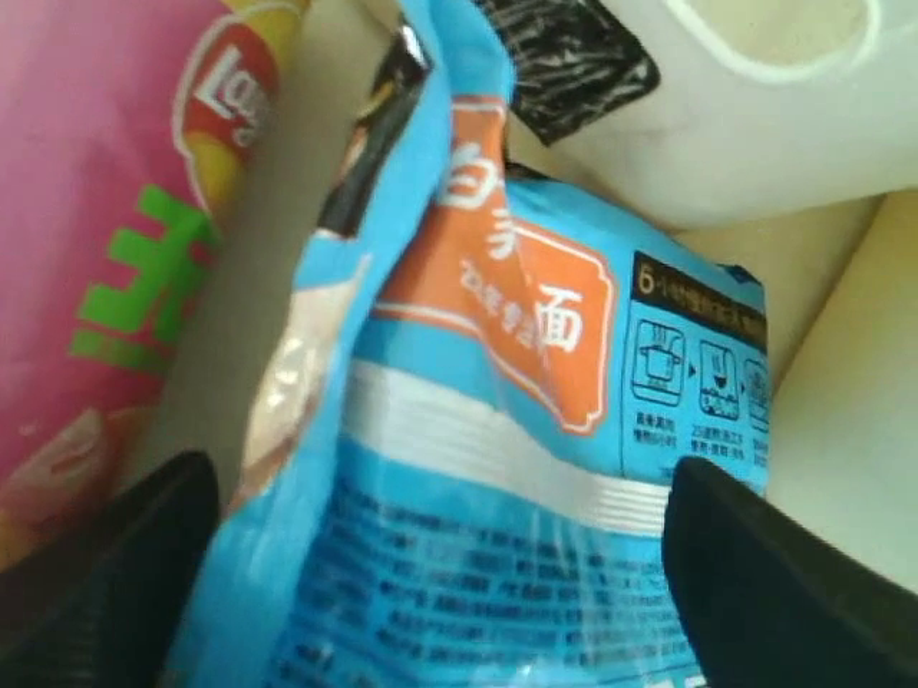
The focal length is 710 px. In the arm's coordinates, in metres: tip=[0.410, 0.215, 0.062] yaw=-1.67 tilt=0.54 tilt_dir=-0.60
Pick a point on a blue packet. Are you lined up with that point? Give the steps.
Blue packet: pixel (474, 546)
Where the gripper would land: (453, 501)
Gap right in the image ≈ -0.006 m, after correcting for the viewing angle (in raw pixels, the point is right of the landing spot)
Gap up in the image ≈ -0.002 m
Image right, in the arm's axes = (cos(yaw), sin(yaw)) = (cos(-1.67), sin(-1.67)) = (-0.099, -0.995)
Image up, in the arm's axes = (-sin(yaw), cos(yaw)) = (0.995, -0.099)
Move = gap right × image right + gap up × image up = -0.006 × (-0.099, -0.995) + (-0.002) × (0.995, -0.099) = (-0.001, 0.006) m
New position = tip + move = (0.410, 0.215) + (-0.001, 0.006) = (0.409, 0.221) m
Distance to move = √((-0.001)² + 0.006²) = 0.006 m
Lined up (within 0.02 m)? 0.006 < 0.02, so yes
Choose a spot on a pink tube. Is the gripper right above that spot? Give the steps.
Pink tube: pixel (99, 214)
Where the gripper would land: (453, 501)
Gap right in the image ≈ -0.059 m
Gap up in the image ≈ 0.045 m
Image right, in the arm's axes = (cos(yaw), sin(yaw)) = (cos(-1.67), sin(-1.67)) = (-0.099, -0.995)
Image up, in the arm's axes = (-sin(yaw), cos(yaw)) = (0.995, -0.099)
Move = gap right × image right + gap up × image up = -0.059 × (-0.099, -0.995) + 0.045 × (0.995, -0.099) = (0.051, 0.054) m
New position = tip + move = (0.410, 0.215) + (0.051, 0.054) = (0.461, 0.269) m
Distance to move = √(0.051² + 0.054²) = 0.074 m
Lined up (within 0.02 m)? 0.074 ≥ 0.02, so no
